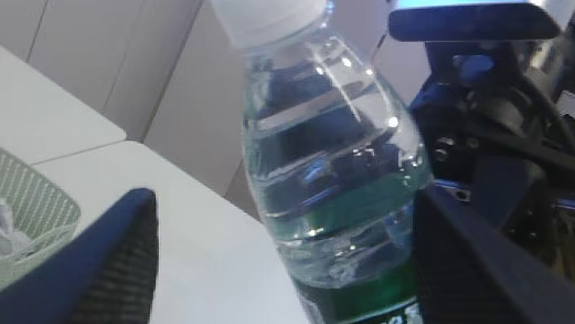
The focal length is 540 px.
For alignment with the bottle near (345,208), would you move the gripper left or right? right
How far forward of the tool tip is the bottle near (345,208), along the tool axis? 13 mm
